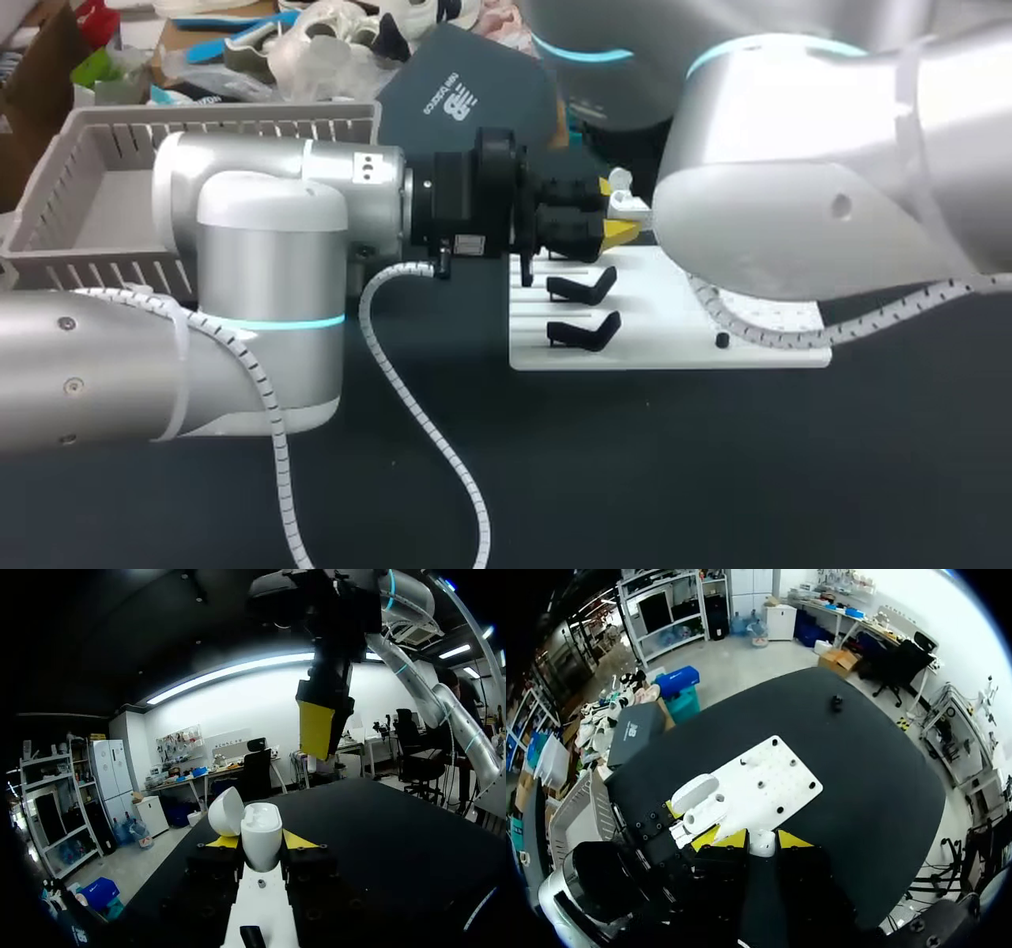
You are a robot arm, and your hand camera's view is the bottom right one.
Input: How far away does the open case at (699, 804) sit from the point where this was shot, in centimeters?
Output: The camera is 14.2 cm from the open case at (699, 804).
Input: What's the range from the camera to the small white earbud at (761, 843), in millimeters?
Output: It's roughly 108 mm from the lens.
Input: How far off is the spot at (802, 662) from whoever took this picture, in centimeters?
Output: I'd say 194.1 cm.
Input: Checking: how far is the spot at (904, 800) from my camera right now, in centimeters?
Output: It's about 30.4 cm away.
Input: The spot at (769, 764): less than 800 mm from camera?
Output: Yes.
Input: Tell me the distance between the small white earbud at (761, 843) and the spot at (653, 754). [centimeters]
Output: Best guess: 38.1 cm.
